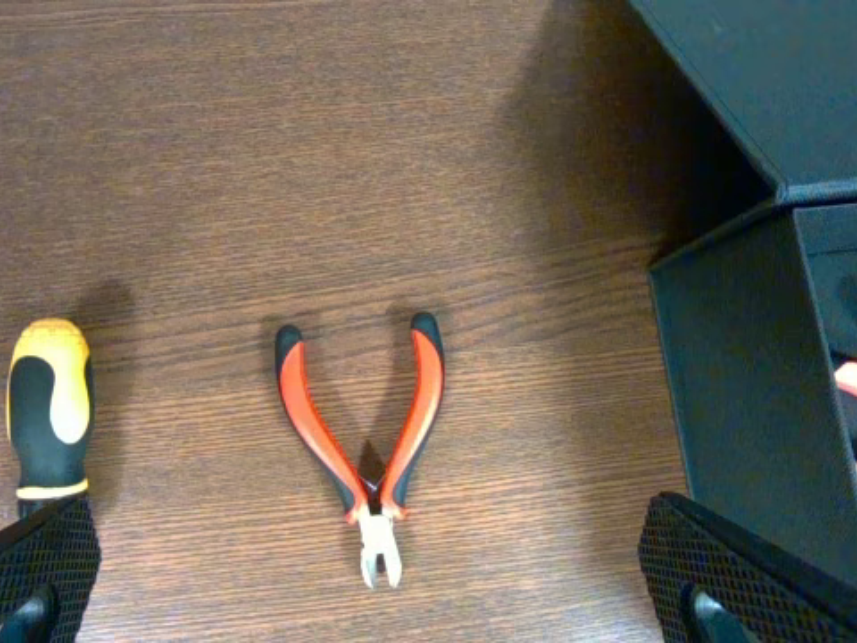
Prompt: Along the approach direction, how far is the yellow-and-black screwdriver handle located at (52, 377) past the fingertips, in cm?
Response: 11.0 cm in the pointing direction.

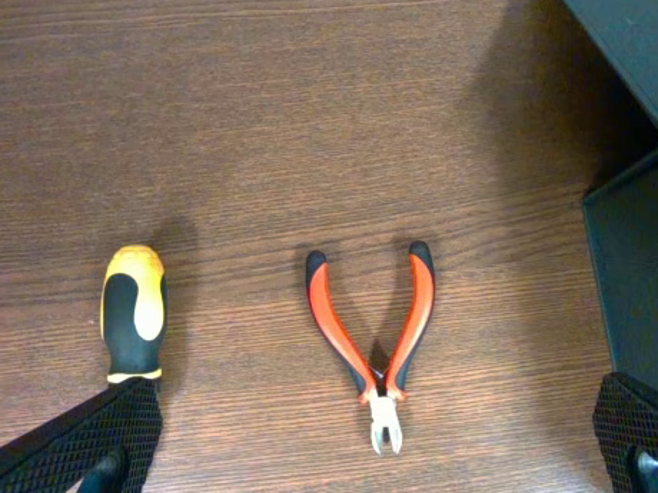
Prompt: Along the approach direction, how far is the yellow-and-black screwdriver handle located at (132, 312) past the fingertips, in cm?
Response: 11.1 cm in the pointing direction.

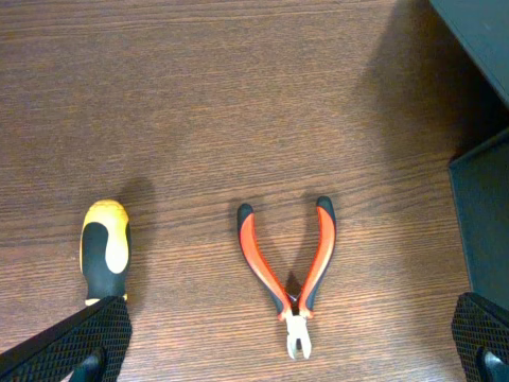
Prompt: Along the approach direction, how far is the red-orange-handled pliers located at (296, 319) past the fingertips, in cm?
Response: 9.7 cm in the pointing direction.

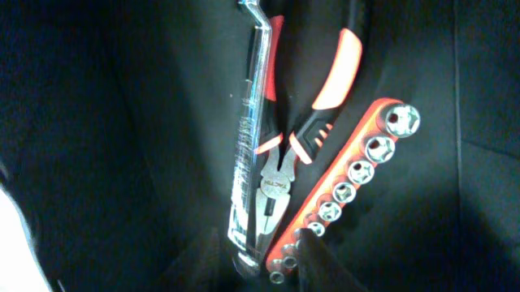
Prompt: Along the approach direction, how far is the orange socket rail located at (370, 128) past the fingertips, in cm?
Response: 5.2 cm in the pointing direction.

